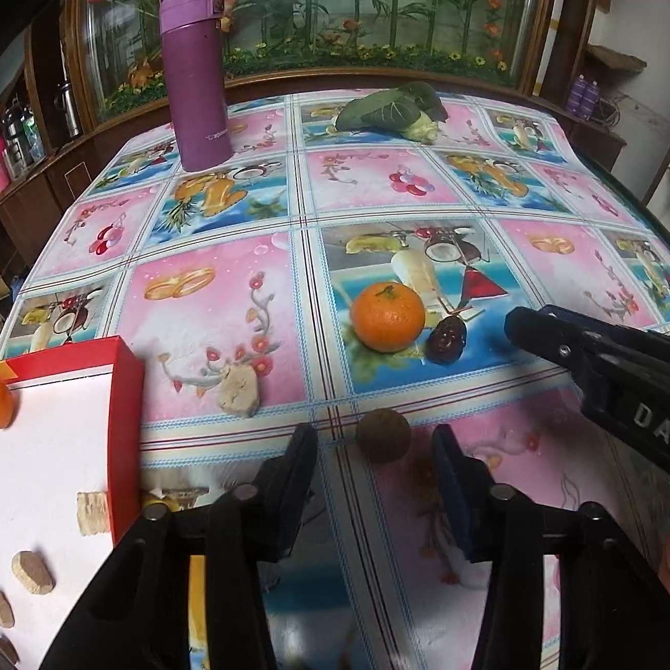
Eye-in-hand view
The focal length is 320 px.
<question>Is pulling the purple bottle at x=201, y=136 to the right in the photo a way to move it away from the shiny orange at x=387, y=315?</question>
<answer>no</answer>
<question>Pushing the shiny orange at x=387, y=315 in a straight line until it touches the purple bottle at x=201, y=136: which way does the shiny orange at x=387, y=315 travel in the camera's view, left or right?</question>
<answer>left</answer>
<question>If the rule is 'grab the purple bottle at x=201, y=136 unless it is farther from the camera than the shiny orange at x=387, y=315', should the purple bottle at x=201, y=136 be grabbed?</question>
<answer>no</answer>
